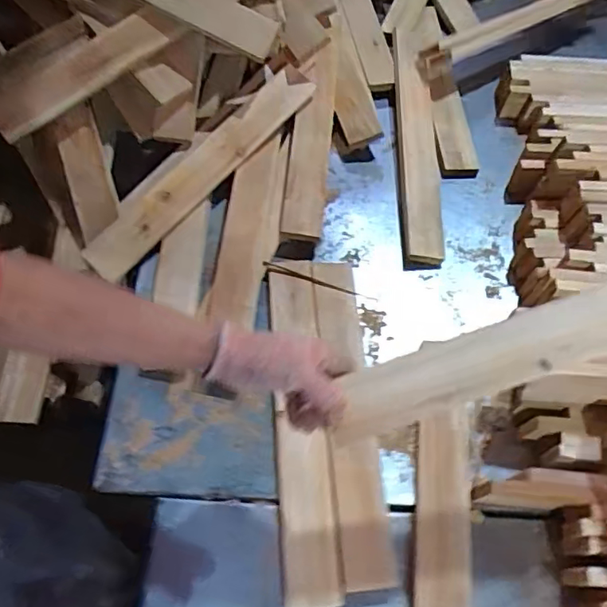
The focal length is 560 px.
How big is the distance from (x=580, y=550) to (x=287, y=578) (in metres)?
0.367

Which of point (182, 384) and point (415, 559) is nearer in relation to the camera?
point (415, 559)

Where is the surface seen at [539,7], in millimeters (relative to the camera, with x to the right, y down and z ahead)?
(479, -600, 1128)

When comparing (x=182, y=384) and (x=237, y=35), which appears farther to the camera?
(x=237, y=35)

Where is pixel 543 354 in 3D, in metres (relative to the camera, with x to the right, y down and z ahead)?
(0.240, 0.051, 0.556)

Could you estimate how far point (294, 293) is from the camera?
882mm

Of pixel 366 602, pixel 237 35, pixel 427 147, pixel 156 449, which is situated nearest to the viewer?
pixel 366 602

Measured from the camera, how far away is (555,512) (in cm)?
75.2

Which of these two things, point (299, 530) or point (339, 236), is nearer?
point (299, 530)

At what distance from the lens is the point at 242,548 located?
71.4 cm

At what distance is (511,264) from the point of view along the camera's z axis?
3.091 ft

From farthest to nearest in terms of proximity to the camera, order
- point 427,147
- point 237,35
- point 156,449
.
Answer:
point 427,147, point 237,35, point 156,449

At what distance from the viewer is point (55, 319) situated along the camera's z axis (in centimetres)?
51.9

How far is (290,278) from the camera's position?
886mm

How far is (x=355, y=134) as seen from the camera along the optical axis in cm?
104.9

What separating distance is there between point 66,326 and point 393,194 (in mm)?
657

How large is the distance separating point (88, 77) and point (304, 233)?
1.567 feet

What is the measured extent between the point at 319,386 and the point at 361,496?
0.789 ft

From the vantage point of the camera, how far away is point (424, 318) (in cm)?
88.6

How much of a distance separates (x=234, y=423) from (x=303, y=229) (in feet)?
1.082

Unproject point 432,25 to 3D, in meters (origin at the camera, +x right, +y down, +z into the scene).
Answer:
(0.283, -0.613, 1.225)

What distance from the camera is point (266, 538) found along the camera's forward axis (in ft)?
2.369

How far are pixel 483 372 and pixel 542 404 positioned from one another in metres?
0.264
